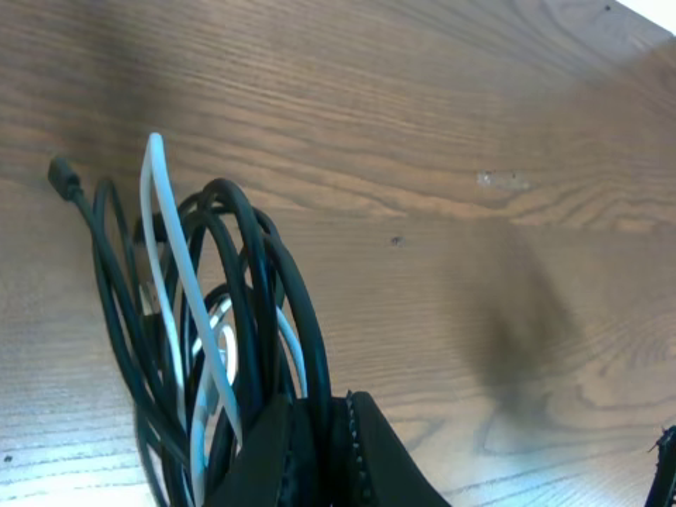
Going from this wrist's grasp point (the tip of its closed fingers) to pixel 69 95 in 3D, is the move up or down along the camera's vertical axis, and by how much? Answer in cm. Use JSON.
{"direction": "up", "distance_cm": 13.0}

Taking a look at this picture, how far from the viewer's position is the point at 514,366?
0.469 meters

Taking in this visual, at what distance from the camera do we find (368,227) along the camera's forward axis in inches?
15.11

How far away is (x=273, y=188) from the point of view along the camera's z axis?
338 millimetres

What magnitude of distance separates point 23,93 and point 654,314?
0.754 metres

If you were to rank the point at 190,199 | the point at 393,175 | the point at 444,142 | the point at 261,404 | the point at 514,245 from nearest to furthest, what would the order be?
the point at 261,404, the point at 190,199, the point at 393,175, the point at 444,142, the point at 514,245

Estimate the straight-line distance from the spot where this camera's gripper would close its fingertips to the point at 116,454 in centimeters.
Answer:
22.6

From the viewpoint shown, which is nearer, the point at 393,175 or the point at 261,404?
the point at 261,404

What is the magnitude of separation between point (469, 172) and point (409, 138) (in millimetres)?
82

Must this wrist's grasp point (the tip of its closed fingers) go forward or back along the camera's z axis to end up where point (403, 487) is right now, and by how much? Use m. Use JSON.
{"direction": "back", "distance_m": 0.036}

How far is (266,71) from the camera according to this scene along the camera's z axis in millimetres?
345

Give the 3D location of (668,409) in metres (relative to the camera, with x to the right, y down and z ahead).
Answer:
(0.452, 0.213, 0.640)

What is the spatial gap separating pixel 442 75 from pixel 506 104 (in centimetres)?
9.8

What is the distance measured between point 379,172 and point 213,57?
161 mm

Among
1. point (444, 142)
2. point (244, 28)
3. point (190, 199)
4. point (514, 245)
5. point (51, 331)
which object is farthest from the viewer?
point (514, 245)

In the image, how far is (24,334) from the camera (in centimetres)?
24.3

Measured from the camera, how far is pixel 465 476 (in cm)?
41.6

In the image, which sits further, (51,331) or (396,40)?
(396,40)

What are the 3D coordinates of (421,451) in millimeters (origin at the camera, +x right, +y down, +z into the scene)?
(71, 168, 391)

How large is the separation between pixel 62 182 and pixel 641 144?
29.46 inches

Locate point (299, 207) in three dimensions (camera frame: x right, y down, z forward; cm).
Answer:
(-3.0, -3.5, 34.9)

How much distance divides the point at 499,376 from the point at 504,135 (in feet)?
0.832

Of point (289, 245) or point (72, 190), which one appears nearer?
point (72, 190)

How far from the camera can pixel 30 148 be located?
0.830 feet

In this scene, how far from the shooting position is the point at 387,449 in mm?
69

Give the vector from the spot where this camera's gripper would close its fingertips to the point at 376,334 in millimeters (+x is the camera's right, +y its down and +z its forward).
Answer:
(36, 32, 282)

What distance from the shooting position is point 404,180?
412mm
